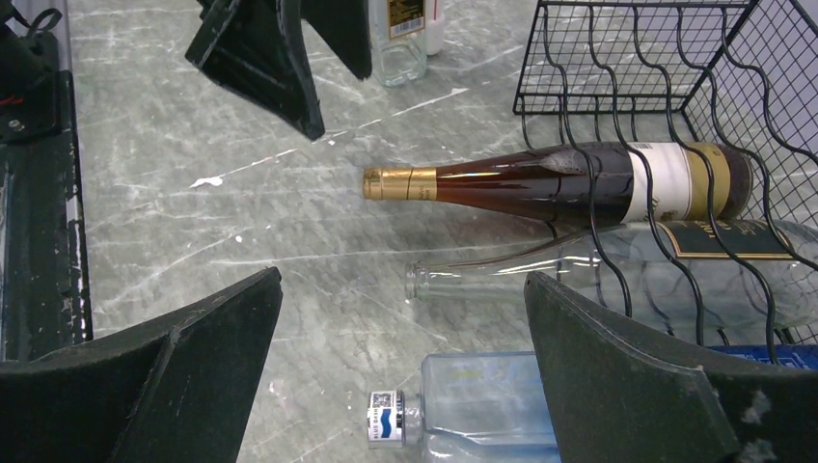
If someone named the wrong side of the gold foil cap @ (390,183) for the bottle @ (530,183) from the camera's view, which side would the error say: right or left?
left
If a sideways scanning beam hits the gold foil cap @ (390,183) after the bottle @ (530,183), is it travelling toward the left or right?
left
